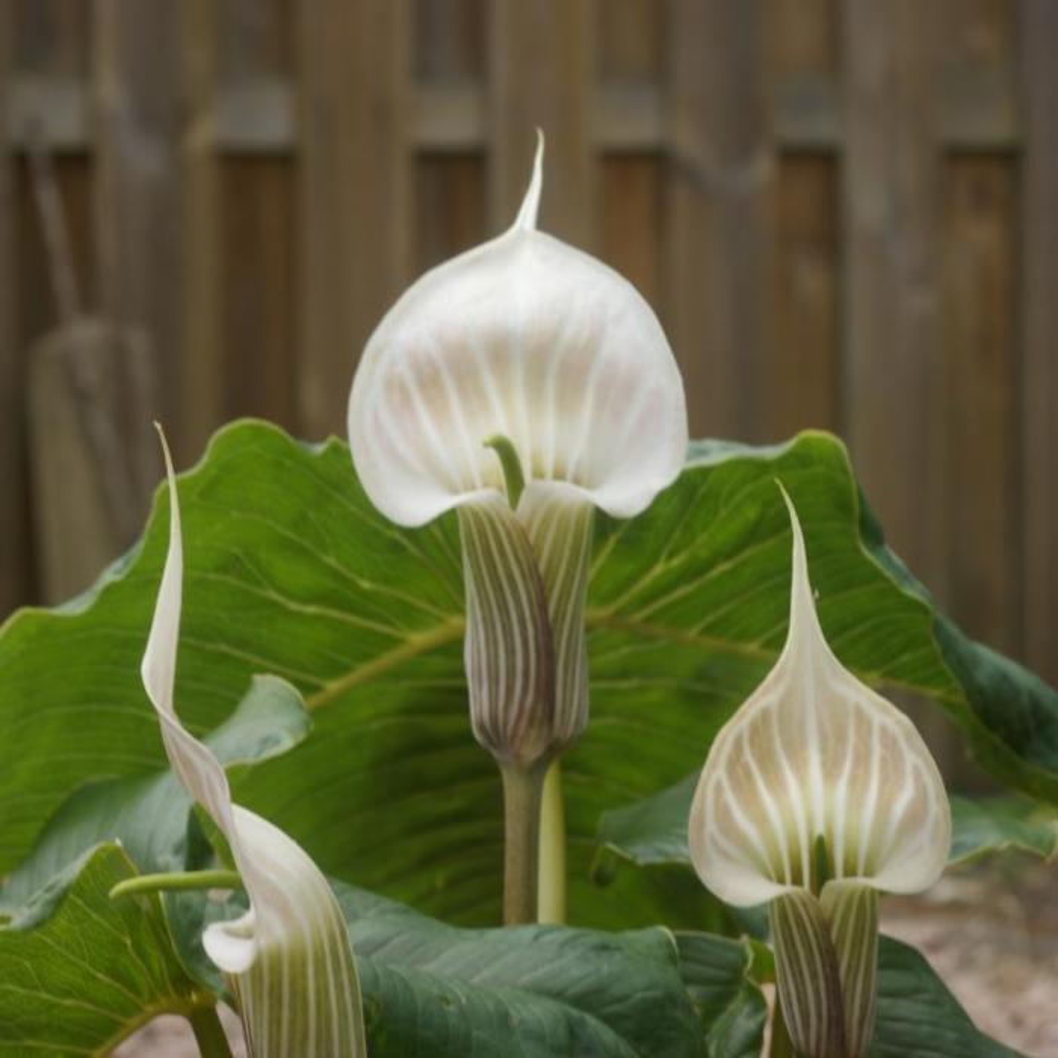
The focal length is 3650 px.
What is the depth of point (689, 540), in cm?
102.4
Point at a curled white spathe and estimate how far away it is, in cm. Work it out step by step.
Position in the image: (816, 779)
Edge pixels: (783, 491), (816, 887)
Span in pixels = √((816 − 783)² + (887 − 491)²) = 397 px
True span ≈ 8.6 cm
Distance from the camera = focal length × true span / span in pixels = 3650 × 8.6 / 397 = 79.1 cm
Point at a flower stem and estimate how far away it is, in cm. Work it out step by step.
Position in the image: (520, 841)
Edge pixels: (519, 924), (522, 767)
Span in pixels = √((522 − 519)² + (924 − 767)²) = 157 px
True span ≈ 3.8 cm
Distance from the camera = focal length × true span / span in pixels = 3650 × 3.8 / 157 = 88.3 cm
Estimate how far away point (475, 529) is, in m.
0.851
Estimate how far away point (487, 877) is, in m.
1.154
